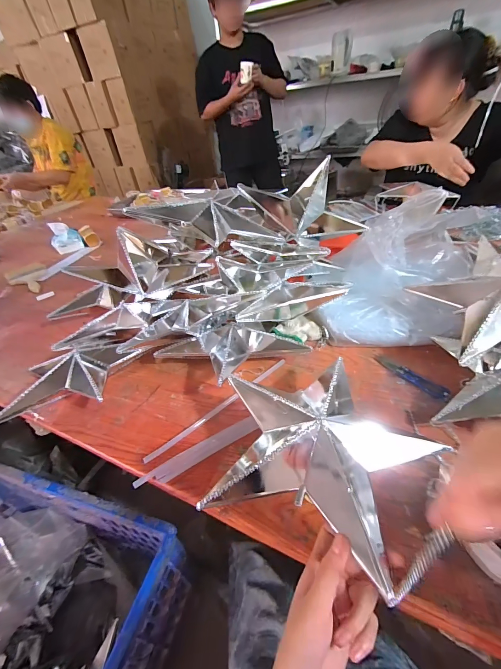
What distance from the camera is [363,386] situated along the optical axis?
47.3cm

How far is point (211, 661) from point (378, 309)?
101.2 centimetres

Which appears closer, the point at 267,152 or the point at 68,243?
the point at 68,243

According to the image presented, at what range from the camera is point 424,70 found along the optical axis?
1045 millimetres

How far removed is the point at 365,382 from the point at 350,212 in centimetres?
88.8

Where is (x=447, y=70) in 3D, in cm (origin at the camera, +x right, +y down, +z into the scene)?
(68.1, -91.1, 101.9)

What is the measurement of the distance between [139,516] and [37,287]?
0.70 m

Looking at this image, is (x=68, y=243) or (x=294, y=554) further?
(x=68, y=243)

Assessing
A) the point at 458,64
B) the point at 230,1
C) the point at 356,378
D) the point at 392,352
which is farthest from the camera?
the point at 230,1

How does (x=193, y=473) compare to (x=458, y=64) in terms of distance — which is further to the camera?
(x=458, y=64)

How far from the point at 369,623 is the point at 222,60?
2.76 meters

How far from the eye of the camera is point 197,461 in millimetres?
401

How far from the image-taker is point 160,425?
0.46 m

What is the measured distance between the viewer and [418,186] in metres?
1.02

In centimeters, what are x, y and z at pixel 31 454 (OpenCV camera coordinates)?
(-88.3, 48.4, 119.3)

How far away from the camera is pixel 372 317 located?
524 millimetres

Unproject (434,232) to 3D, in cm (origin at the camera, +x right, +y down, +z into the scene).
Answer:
(38.7, -21.5, 62.1)

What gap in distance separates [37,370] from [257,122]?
223.7 cm

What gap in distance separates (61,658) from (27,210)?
6.207ft

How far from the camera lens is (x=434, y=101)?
1.10 meters

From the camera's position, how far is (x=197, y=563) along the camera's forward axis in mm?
883

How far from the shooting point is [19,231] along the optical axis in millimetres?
1420

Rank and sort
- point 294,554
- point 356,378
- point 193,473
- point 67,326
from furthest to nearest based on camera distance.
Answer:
point 67,326 > point 356,378 > point 193,473 > point 294,554
